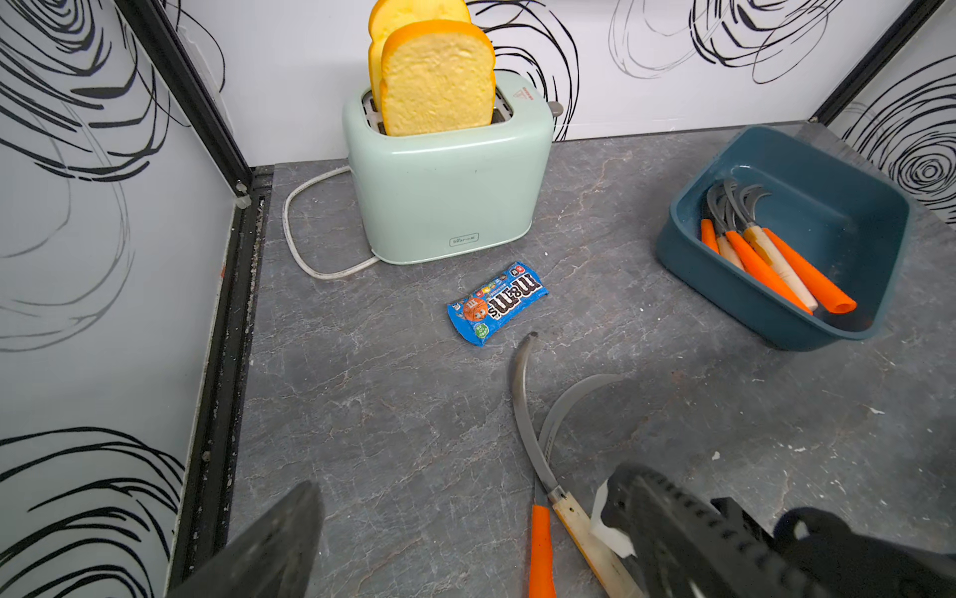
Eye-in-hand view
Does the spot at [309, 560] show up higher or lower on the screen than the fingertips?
lower
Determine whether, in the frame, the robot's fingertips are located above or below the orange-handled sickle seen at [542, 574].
above
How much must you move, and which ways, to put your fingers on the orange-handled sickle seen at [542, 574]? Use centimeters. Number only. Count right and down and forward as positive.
[5.6, 22.5, 8.9]
